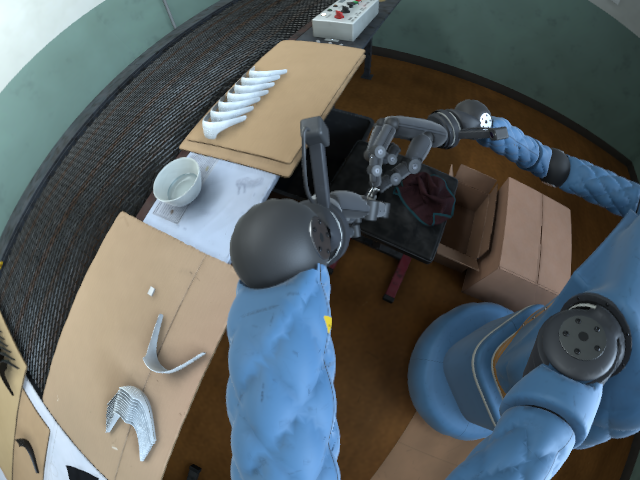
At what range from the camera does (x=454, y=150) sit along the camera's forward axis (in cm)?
147.3

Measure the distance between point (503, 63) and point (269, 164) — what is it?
2134 millimetres

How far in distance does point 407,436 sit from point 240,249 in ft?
3.79

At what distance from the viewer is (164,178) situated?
1.708 ft

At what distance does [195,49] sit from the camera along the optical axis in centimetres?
92.5

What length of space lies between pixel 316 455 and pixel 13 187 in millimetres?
1519

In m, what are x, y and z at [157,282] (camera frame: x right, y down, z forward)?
(-0.306, 0.080, 0.458)

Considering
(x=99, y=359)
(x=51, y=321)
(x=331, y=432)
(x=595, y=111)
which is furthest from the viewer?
(x=595, y=111)

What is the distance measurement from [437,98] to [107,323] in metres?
2.14

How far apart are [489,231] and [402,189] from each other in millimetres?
471

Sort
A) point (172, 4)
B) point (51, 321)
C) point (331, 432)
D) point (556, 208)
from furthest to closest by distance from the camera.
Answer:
point (172, 4) > point (556, 208) > point (51, 321) > point (331, 432)

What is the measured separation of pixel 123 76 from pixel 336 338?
4.937 ft

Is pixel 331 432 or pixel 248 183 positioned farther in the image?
pixel 248 183

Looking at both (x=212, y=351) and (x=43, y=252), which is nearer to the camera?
(x=212, y=351)

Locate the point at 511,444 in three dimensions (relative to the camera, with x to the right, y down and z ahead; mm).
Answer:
(154, 164, 141)

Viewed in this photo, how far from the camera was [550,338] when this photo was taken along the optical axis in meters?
0.20

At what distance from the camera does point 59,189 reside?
64.3cm

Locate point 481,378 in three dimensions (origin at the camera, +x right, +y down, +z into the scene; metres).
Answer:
(0.424, 0.364, 0.579)

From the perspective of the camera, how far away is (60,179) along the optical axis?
0.66 metres

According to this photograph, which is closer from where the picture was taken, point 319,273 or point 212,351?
point 319,273

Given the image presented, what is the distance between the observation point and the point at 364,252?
1.25 metres

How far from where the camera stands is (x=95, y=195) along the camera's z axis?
0.60m

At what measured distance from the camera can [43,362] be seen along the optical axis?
16.53 inches
